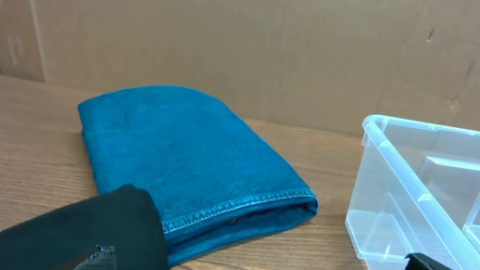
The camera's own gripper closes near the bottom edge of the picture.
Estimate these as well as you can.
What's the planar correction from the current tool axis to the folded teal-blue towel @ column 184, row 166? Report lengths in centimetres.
The sideways and vertical offset from the gripper's axis to the folded teal-blue towel @ column 184, row 166 is 8.4 cm left and 8.7 cm down.
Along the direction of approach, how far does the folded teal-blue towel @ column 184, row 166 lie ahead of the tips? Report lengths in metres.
0.232 m in the pointing direction.
